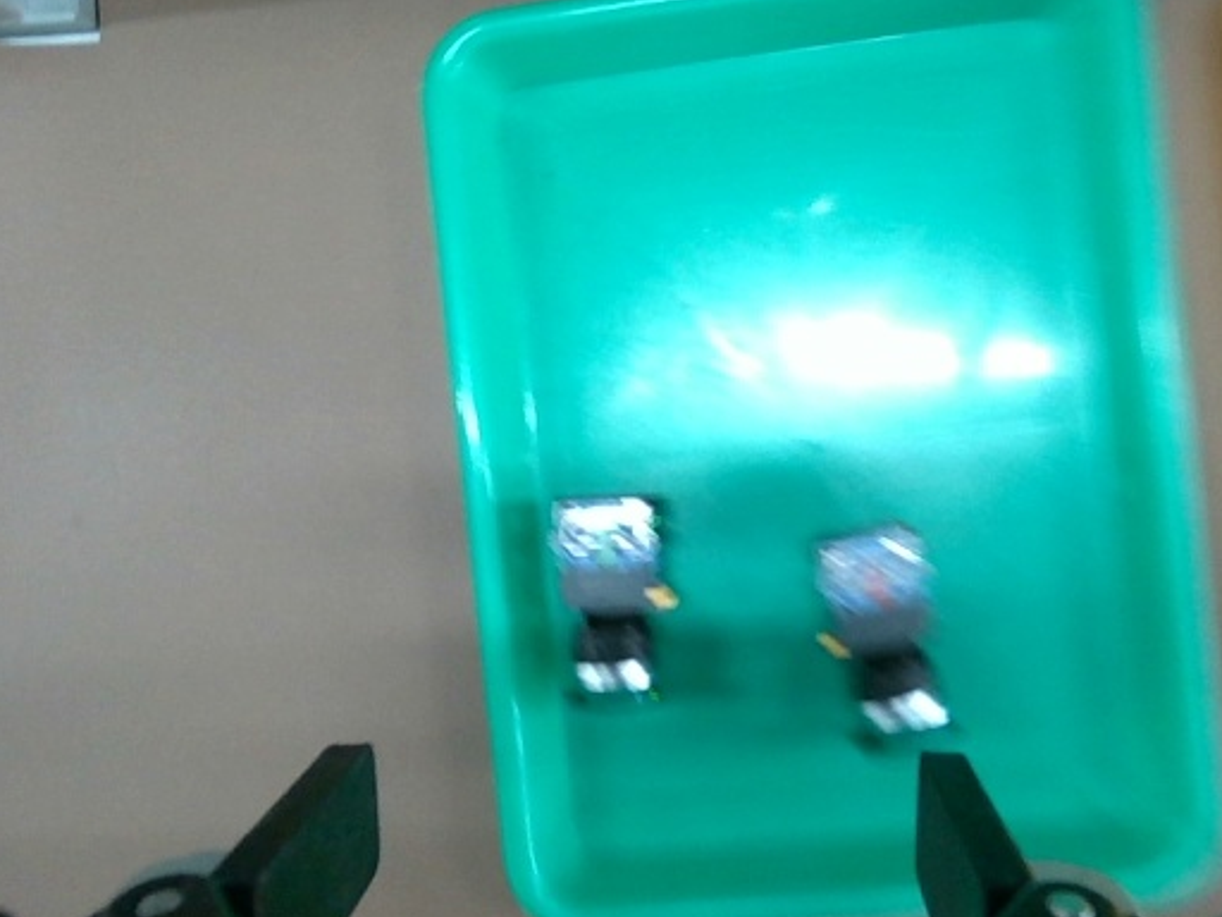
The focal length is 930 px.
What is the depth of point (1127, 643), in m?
0.34
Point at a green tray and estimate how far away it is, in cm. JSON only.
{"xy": [807, 127], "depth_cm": 34.4}
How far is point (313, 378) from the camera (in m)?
0.36
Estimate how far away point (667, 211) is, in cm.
35.0
